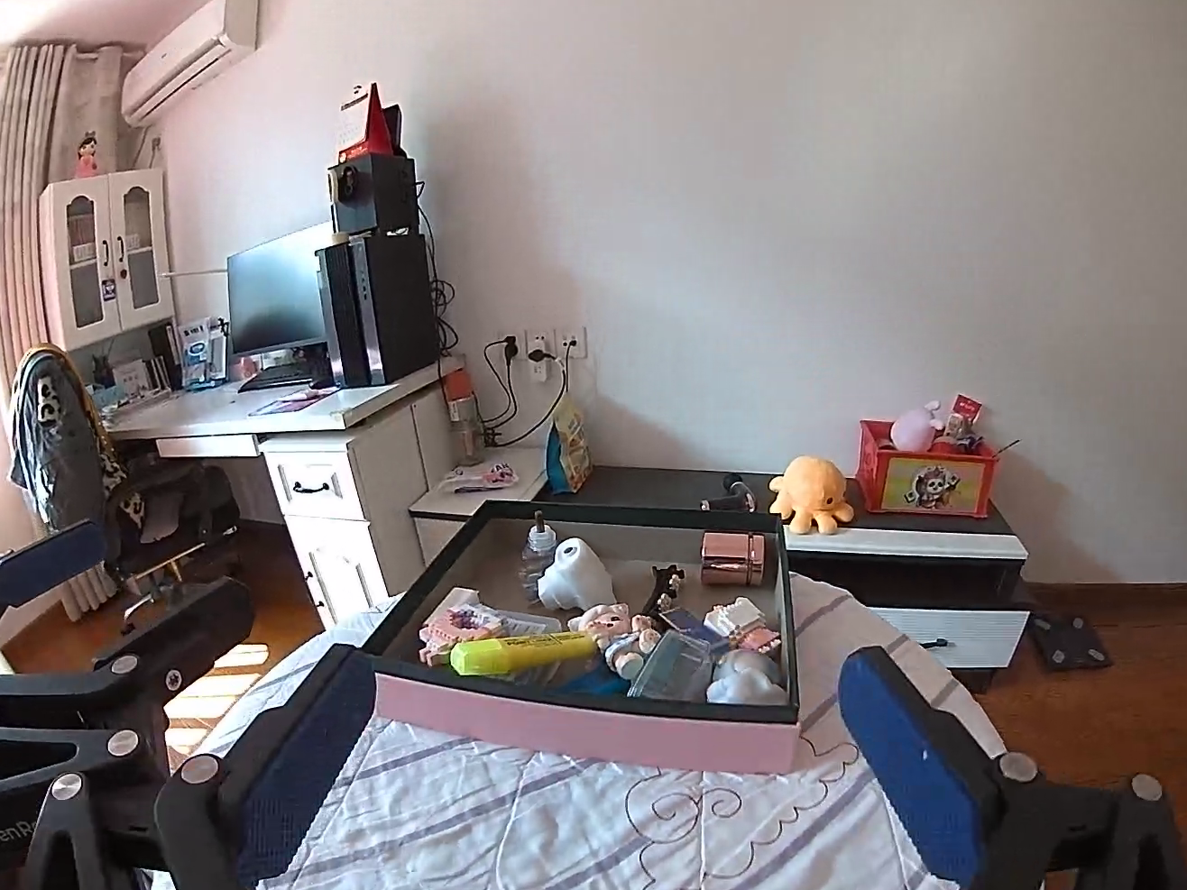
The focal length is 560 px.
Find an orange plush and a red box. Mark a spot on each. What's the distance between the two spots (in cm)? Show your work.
Orange plush: pixel (811, 484), depth ≈ 112.5 cm
Red box: pixel (896, 481), depth ≈ 114.4 cm
Gap across the image ≈ 22.5 cm
Depth gap = 114.4 - 112.5 = 1.9 cm
Total distance = sqrt(gap across the image^2 + depth gap^2) = sqrt(22.5^2 + 1.9^2) = 22.6 cm
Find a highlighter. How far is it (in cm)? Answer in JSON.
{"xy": [490, 656], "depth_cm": 31.3}
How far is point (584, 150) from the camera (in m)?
1.207
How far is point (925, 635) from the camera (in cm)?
107.0
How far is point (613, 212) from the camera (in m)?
1.257
